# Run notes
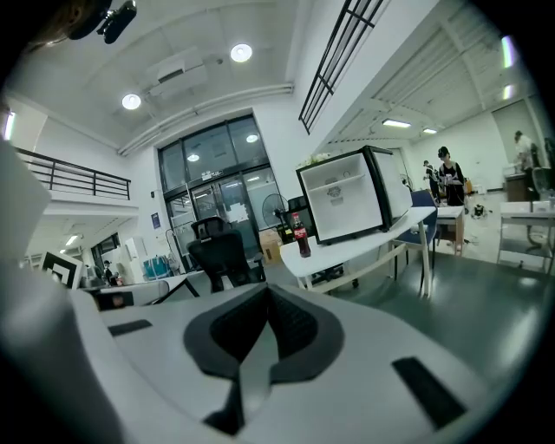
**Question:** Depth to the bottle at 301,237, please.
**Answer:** 0.67 m

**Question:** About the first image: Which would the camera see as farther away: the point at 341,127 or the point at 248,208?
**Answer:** The point at 248,208

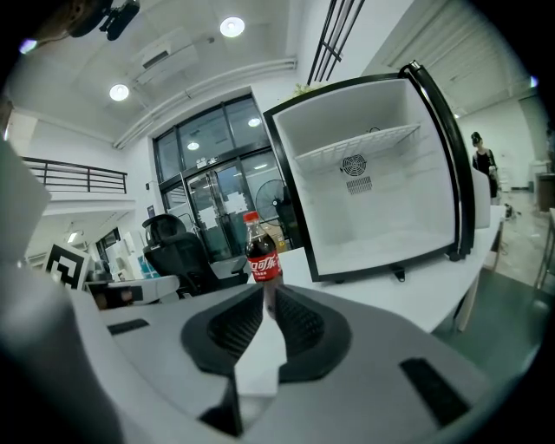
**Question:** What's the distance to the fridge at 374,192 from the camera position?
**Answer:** 0.39 m

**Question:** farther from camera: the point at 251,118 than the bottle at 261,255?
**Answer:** Yes

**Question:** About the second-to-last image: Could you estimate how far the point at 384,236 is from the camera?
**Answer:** 0.57 m

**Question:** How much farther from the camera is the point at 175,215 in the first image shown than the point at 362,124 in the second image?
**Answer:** 3.35 m

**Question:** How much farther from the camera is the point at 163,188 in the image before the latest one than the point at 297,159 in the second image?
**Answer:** 3.23 m

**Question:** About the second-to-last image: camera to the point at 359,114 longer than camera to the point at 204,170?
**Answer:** No

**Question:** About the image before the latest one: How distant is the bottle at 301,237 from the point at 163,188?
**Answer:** 4.83 m

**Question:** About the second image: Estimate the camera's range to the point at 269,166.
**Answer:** 3.22 m

